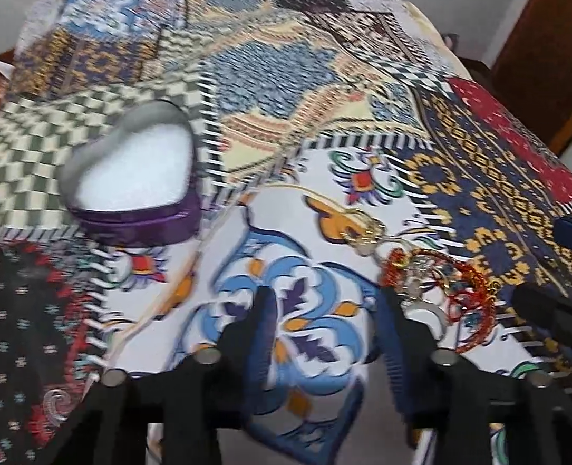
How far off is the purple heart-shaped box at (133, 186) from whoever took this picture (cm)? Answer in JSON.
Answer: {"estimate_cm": 17.8}
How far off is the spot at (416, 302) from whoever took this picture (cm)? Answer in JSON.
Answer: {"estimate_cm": 13.4}
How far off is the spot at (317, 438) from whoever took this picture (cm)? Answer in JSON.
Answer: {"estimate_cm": 9.9}
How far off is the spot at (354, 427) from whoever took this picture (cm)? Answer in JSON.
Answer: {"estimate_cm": 10.1}
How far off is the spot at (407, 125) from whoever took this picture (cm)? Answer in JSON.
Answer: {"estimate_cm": 22.4}
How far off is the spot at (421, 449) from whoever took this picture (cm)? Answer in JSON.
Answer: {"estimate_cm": 9.0}
